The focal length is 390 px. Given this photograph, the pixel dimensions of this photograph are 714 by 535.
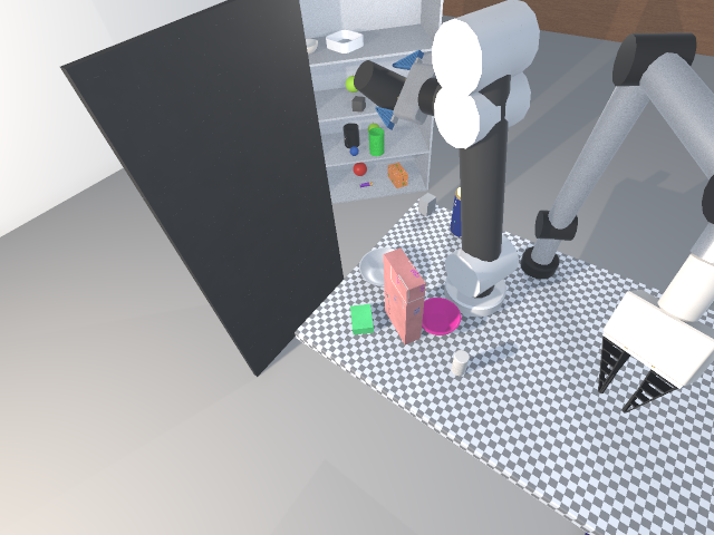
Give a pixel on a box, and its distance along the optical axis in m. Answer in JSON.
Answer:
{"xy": [404, 295], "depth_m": 0.674}

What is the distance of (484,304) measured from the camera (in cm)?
79.9

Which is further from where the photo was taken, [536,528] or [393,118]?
[536,528]

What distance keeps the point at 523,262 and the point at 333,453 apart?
870 millimetres

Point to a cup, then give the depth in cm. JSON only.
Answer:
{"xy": [378, 84], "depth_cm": 74.6}

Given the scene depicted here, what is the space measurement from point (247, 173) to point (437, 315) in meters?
0.60

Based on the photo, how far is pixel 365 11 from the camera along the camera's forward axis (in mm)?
1688

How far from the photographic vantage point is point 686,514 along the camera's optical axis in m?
0.57

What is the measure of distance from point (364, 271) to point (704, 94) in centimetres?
63.8

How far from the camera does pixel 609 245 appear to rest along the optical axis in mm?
1761

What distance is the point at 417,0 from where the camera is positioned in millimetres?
1681

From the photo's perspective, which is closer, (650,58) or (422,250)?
(650,58)

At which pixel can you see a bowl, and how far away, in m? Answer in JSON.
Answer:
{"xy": [440, 317], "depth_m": 0.824}

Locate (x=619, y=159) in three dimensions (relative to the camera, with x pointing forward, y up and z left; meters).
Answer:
(2.161, 0.602, -1.470)

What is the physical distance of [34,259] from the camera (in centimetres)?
199.2

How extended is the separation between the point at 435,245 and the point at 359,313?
0.28 meters

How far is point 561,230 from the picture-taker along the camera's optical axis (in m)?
0.77

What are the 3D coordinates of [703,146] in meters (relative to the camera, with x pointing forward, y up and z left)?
(0.408, 0.128, -0.366)

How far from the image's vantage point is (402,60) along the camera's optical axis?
74.4cm

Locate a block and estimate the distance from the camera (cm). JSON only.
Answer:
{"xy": [362, 319], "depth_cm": 81.3}

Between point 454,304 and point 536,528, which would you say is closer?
point 454,304
